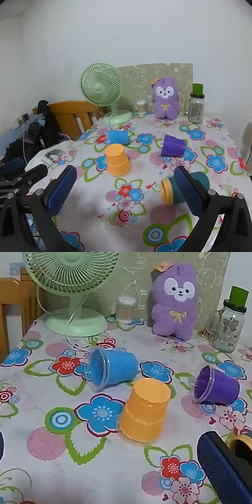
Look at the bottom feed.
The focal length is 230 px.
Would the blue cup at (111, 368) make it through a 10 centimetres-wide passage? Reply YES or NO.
YES
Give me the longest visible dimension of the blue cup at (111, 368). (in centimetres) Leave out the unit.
10.8
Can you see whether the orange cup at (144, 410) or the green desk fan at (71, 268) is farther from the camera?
green desk fan
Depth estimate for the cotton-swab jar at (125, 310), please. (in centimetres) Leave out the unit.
67.6
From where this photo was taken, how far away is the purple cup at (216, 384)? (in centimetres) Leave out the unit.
37.0
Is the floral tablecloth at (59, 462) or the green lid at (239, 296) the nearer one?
floral tablecloth
